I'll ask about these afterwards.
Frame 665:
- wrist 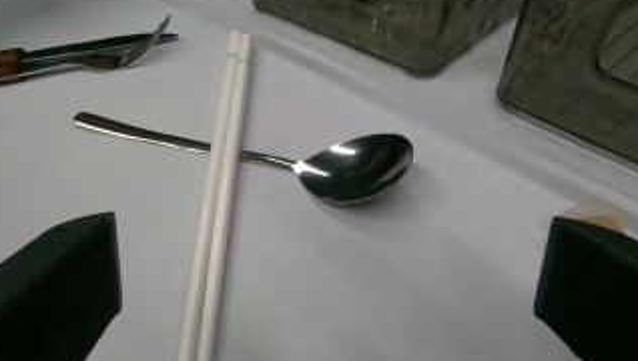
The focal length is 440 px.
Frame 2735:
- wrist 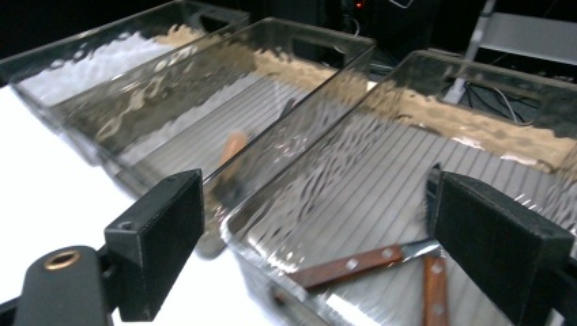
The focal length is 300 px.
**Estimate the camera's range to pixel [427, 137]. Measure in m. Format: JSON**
{"estimate_m": 0.307}

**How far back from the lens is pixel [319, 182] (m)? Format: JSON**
{"estimate_m": 0.237}

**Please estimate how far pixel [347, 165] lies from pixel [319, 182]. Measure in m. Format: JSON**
{"estimate_m": 0.051}

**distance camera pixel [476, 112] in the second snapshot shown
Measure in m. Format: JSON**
{"estimate_m": 0.289}

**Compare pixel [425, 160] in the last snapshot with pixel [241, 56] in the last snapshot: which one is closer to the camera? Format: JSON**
{"estimate": "pixel [425, 160] in the last snapshot"}

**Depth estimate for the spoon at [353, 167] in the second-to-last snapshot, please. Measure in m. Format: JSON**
{"estimate_m": 0.174}

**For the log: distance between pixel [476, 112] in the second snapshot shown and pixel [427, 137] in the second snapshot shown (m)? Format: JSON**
{"estimate_m": 0.050}

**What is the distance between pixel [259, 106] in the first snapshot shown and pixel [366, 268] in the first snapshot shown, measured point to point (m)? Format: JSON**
{"estimate_m": 0.111}

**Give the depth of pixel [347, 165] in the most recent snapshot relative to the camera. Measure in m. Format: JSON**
{"estimate_m": 0.275}

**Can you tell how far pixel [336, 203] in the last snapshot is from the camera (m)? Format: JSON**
{"estimate_m": 0.256}

